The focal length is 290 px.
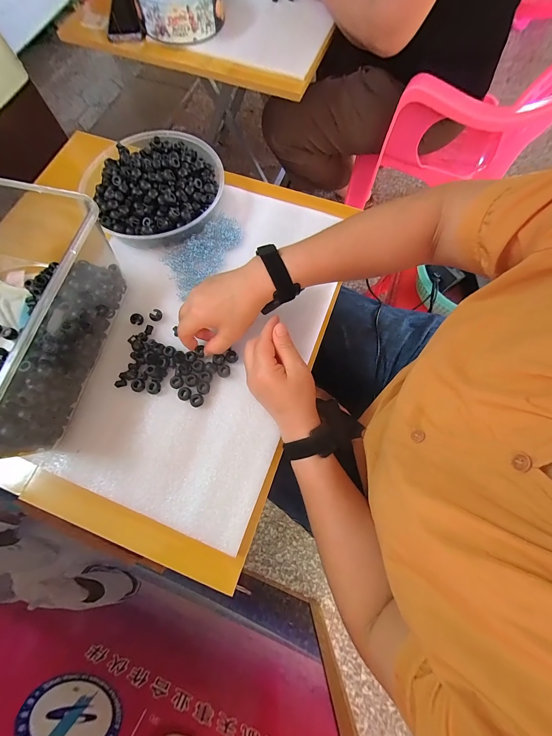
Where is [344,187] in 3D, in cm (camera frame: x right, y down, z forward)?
(22.3, -59.0, 94.8)

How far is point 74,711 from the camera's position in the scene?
0.28 m

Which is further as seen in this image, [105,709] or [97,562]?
[97,562]

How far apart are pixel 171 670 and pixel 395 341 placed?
0.54 m

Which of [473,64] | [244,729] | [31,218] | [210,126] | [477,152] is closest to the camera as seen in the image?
[244,729]

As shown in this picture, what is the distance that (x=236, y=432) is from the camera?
0.38 m

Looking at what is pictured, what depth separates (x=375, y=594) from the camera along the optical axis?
11.40 inches

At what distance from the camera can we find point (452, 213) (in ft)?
1.00

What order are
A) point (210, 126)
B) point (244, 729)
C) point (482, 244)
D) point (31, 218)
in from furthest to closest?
1. point (210, 126)
2. point (31, 218)
3. point (244, 729)
4. point (482, 244)

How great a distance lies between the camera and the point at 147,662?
0.36 meters

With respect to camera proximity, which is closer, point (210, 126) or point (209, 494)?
point (209, 494)

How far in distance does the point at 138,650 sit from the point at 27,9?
7.585 feet

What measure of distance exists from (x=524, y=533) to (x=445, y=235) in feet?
0.92

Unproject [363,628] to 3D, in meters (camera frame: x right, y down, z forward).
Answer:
(0.086, 0.258, 0.286)

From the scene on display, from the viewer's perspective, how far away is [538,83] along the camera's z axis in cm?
68.5

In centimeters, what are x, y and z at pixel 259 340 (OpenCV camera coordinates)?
(-1.9, -3.2, 34.5)

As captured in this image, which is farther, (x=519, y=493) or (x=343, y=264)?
(x=343, y=264)

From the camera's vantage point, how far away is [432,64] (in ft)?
2.05

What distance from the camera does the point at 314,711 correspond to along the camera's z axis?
0.40 m

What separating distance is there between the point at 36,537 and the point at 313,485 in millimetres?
532

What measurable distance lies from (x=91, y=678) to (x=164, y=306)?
1.472ft

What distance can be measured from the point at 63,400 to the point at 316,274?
0.34 metres

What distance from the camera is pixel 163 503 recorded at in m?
0.35
